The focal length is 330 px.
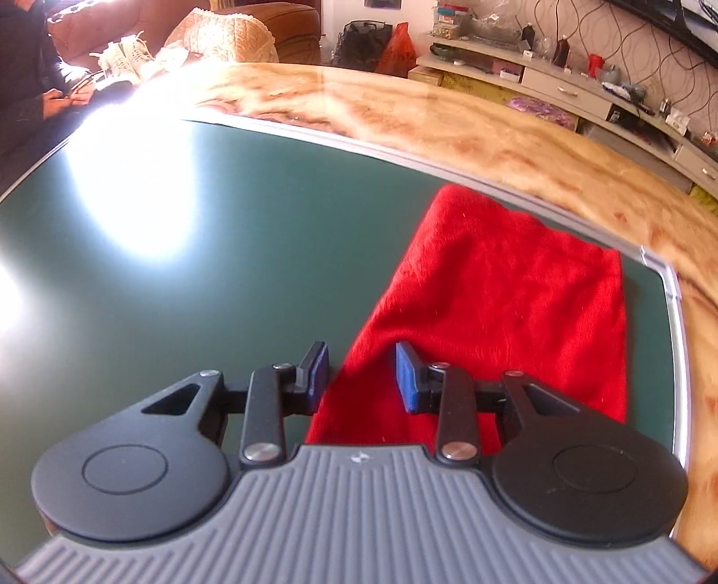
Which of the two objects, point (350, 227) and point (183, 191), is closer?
point (350, 227)

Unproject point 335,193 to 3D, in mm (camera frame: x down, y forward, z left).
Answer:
(-70, 259, 21)

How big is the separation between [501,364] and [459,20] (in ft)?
6.082

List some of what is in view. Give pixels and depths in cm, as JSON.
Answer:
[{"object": "red garment", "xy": [502, 305], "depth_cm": 18.6}]

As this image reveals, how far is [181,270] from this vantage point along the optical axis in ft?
0.678

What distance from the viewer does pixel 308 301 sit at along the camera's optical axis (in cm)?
19.3

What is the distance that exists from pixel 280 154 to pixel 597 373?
31.2cm

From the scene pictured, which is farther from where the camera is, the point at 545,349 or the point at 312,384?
the point at 545,349

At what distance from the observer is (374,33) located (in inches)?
61.37

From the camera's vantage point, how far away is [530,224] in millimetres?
226

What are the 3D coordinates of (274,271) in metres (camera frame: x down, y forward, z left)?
(-0.006, 0.208, 0.055)

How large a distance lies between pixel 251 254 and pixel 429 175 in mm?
164

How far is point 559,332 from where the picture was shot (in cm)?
17.6

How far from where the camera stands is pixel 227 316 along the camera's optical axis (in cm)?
18.6

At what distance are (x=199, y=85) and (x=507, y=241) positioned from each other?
0.629 meters

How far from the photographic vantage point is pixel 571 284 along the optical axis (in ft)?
0.645

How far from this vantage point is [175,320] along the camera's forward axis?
18.2 cm

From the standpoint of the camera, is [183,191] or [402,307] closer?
[402,307]
